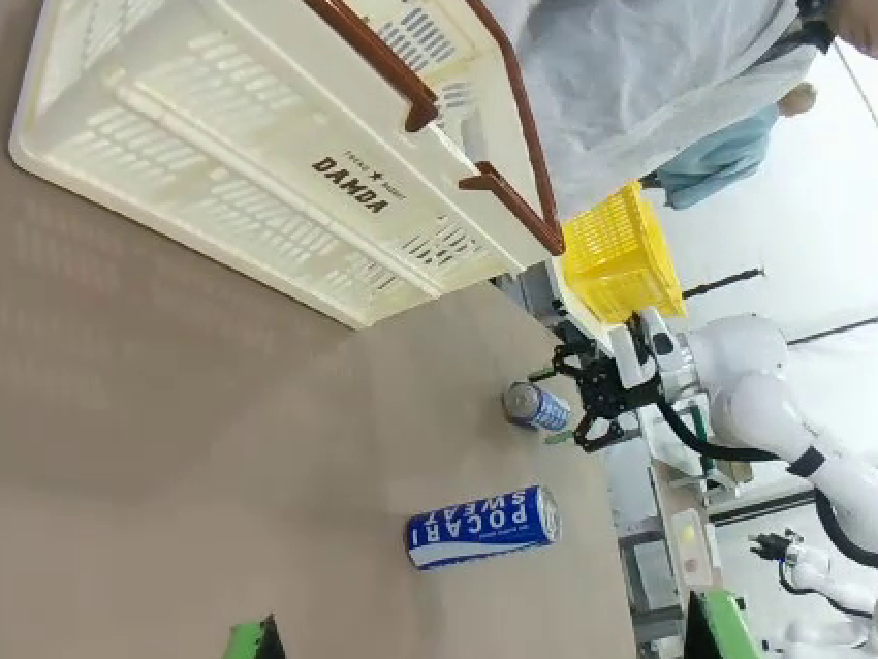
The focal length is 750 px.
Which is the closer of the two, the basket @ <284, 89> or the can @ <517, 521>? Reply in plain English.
Comparing the basket @ <284, 89> with the can @ <517, 521>, the nearer to the camera is the basket.
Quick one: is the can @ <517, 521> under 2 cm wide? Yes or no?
No
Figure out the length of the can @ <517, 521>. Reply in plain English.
The true length of the can @ <517, 521>, not its pixel size, is 13.7 cm.
